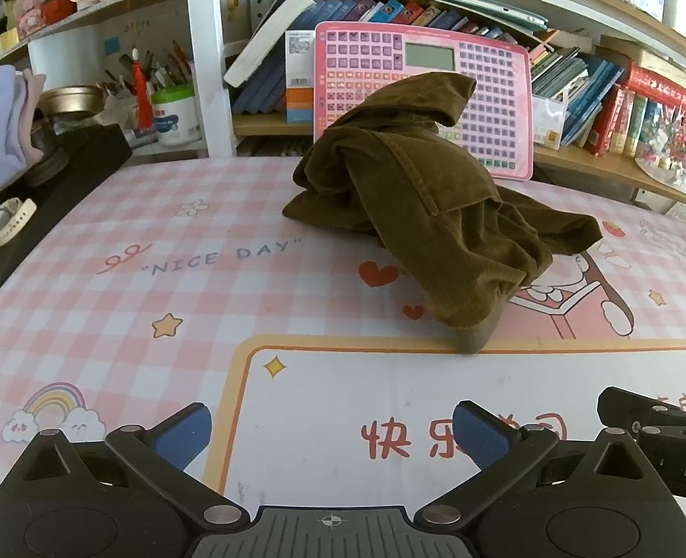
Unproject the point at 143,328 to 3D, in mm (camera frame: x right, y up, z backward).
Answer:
(-158, -37, -265)

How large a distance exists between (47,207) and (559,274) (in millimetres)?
624

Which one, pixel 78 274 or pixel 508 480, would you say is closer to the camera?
pixel 508 480

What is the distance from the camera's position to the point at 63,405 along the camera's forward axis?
0.20 m

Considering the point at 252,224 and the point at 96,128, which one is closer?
the point at 252,224

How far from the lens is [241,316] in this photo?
27.8 cm

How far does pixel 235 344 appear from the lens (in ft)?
0.84

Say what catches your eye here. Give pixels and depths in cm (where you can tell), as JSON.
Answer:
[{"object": "olive-brown corduroy garment", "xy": [437, 205], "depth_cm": 21.4}, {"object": "white watch", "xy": [8, 220]}, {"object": "black box", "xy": [63, 180], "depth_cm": 41.3}, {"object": "pink checked desk mat", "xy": [143, 295], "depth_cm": 29.5}]

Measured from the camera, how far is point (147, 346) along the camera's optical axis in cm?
25.1

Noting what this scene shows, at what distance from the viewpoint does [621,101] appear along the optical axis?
18.24 inches

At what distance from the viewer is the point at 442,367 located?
9.62 inches

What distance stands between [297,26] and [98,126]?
385mm

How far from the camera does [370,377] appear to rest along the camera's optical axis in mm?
237

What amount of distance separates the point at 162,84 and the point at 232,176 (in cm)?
32.9

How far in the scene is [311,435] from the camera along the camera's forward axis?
20.4cm

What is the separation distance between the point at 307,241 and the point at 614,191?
566mm

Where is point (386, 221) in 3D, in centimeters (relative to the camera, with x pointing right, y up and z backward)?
(2.6, 3.5, -22.4)

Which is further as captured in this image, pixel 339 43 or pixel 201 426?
pixel 339 43
